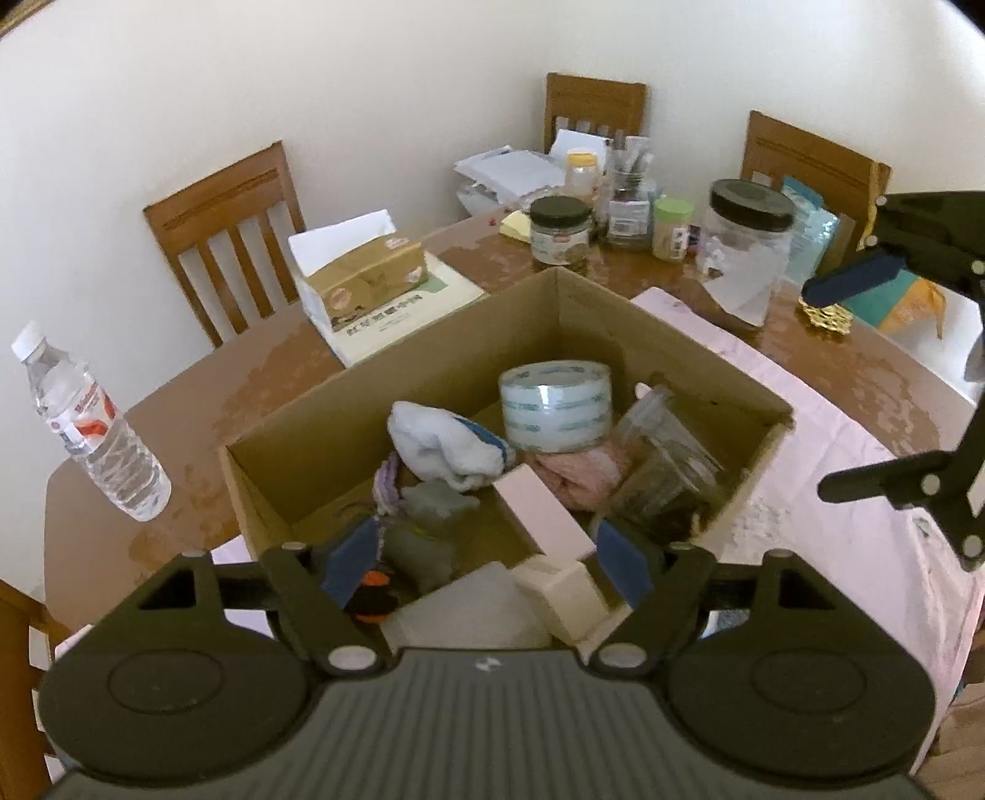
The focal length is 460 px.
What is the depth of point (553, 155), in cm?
132.1
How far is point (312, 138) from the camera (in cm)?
98.2
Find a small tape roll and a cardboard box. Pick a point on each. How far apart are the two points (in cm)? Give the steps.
Small tape roll: pixel (555, 404), depth ≈ 30.4 cm
Cardboard box: pixel (309, 462), depth ≈ 31.5 cm
Offset in the image plane ≈ 17.9 cm
Depth offset = 31.5 - 30.4 = 1.1 cm
Distance = √(offset in the image plane² + depth offset²) = √(17.9² + 1.1²) = 17.9 cm
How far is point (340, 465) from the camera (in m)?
0.336
